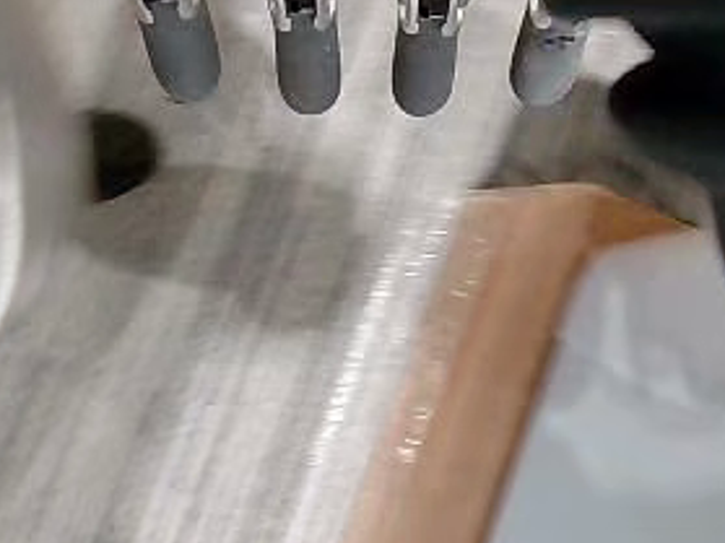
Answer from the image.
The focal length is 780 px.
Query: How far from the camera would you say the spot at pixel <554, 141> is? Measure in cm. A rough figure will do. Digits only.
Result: 66
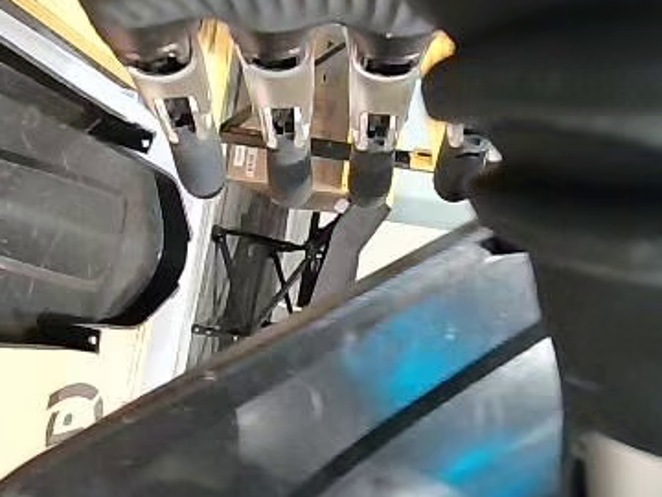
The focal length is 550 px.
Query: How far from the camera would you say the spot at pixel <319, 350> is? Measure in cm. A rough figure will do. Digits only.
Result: 13
